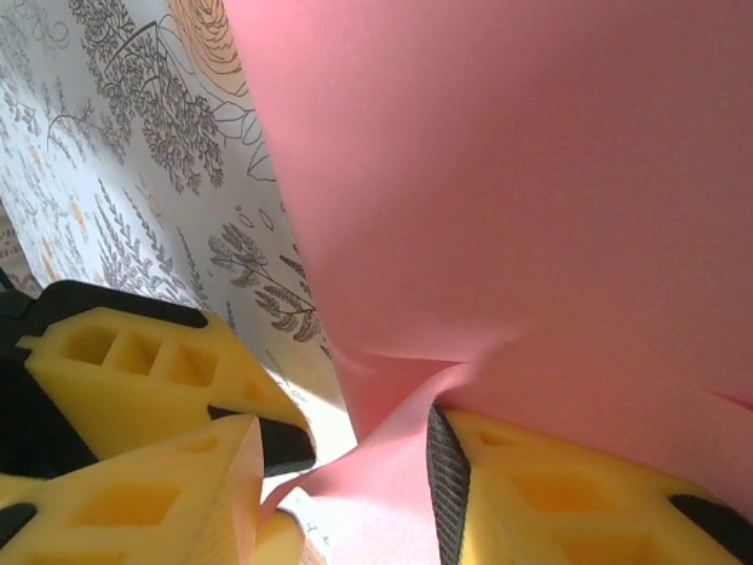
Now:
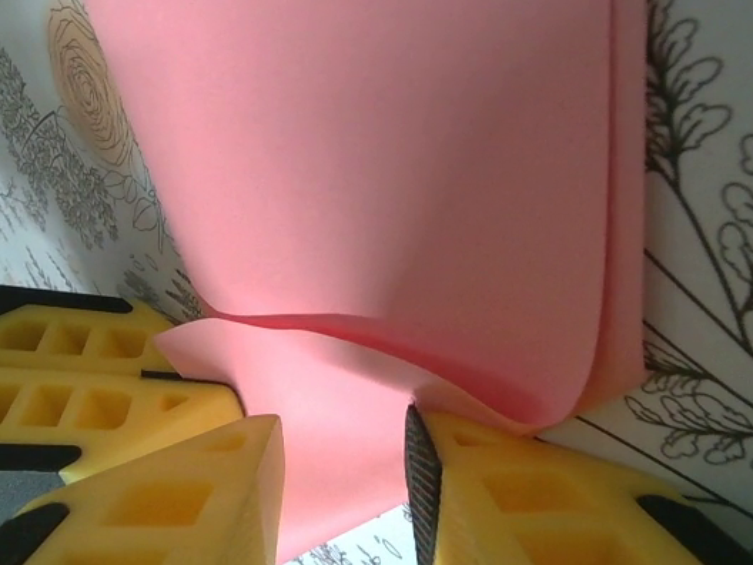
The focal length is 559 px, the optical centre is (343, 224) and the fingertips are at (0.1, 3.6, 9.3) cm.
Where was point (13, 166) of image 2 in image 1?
[92, 86]
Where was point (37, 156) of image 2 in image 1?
[125, 77]
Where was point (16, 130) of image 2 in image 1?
[101, 44]
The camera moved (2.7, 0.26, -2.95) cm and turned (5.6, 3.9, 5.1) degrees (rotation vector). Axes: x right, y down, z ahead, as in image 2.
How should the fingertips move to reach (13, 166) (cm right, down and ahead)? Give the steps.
Match in image 1: (92, 86)
Lens distortion: small, but the shift is too small to rely on once the turn is undone
Depth ≈ 20.9 cm
Right of the camera ≈ -12.5 cm
Down from the camera ≈ -2.2 cm
From the fingertips = (right, down, depth) - fingertips = (-12.5, -2.2, 20.9) - (0.1, 3.6, 9.3) = (-12.6, -5.8, 11.6) cm
Would the fingertips close on that exact spot? no
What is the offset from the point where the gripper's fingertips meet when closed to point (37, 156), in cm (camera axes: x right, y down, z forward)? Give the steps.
Match in image 1: (125, 77)
Lens distortion: small
Corrected for the turn = (125, 77) rotated by (-5.6, -3.9, -5.1) degrees = (75, 152)
Shift in x = 75 - 37 = 38 px
Pixels from centre = 75 - 343 = -268 px
Depth = (focal length × move right - pixels from centre × move ahead) / shift = (559 × 2.7 - (-268) × (-2.95)) / 38 = (1509.3 - 790.6) / 38 = 718.7 / 38 = 18.9 cm
Right of the camera ≈ -10.5 cm
Down from the camera ≈ -2.3 cm
From the fingertips = (right, down, depth) - fingertips = (-10.5, -2.3, 18.9) - (0.1, 3.6, 9.3) = (-10.6, -5.9, 9.6) cm
Would the fingertips close on that exact spot? no
